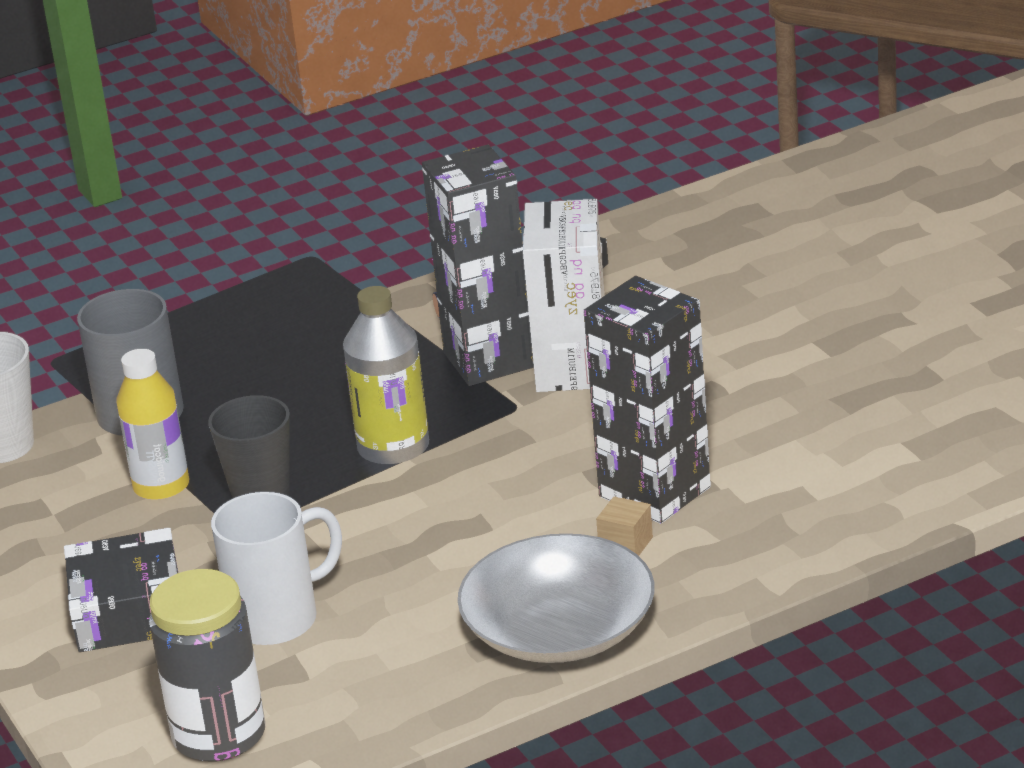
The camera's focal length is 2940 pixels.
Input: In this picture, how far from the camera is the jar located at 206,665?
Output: 7.6 feet
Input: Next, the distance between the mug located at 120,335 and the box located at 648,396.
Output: 1.7 feet
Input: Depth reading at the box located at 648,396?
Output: 8.3 feet
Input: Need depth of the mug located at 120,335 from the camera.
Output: 8.9 feet
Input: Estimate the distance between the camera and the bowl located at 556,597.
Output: 8.2 feet
